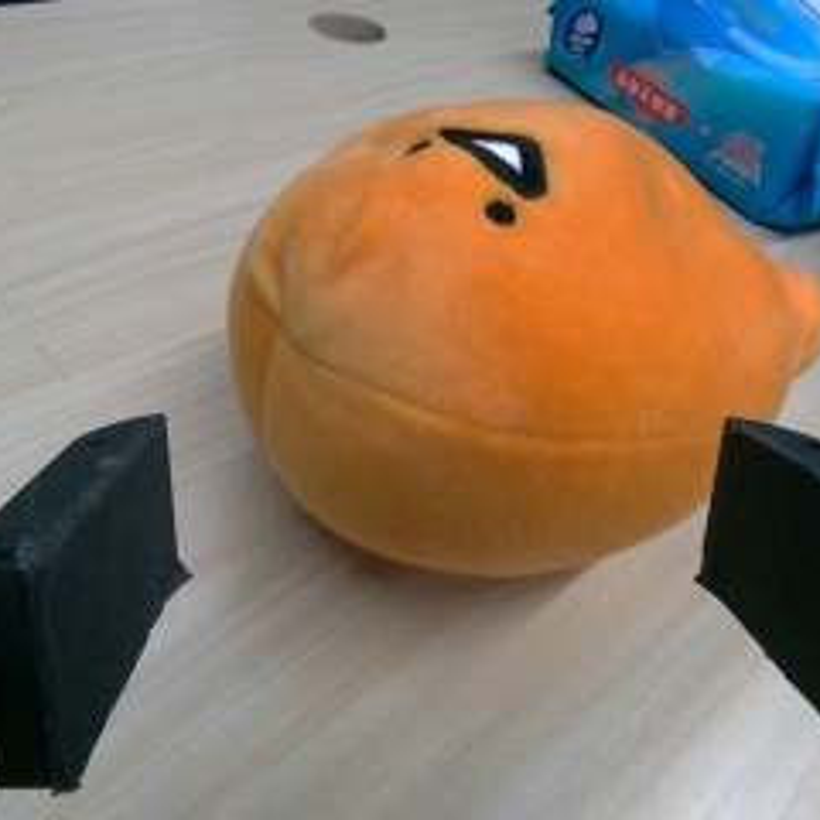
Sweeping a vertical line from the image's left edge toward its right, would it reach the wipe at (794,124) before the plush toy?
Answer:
no
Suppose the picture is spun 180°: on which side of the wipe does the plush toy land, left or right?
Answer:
right
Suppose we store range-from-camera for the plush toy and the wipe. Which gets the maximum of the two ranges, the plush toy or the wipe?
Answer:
the wipe
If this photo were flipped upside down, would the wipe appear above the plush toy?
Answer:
no
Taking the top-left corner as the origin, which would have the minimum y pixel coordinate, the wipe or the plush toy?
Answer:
the wipe
